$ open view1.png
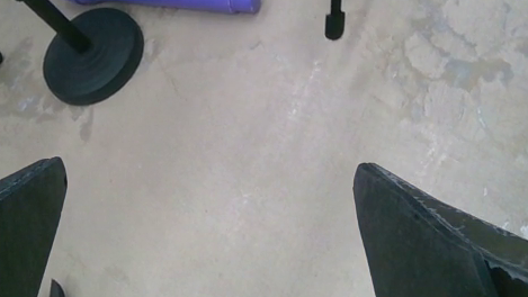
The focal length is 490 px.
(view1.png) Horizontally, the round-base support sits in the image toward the left.
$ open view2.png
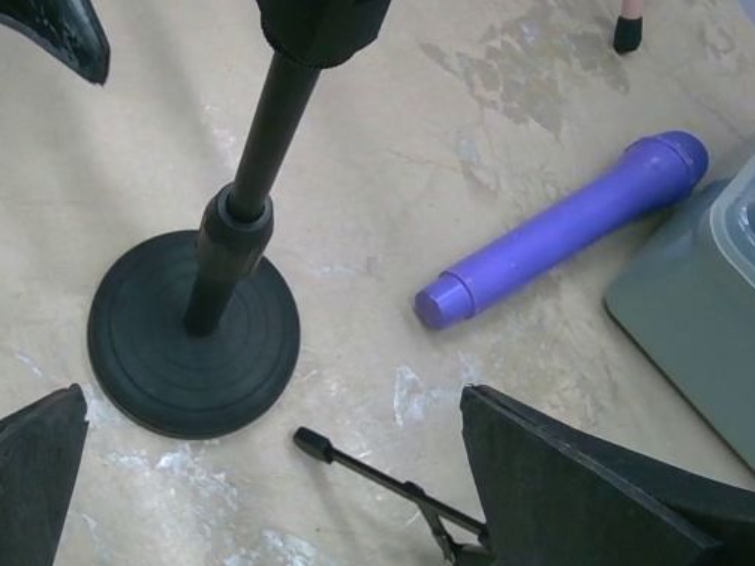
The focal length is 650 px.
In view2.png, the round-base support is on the left.
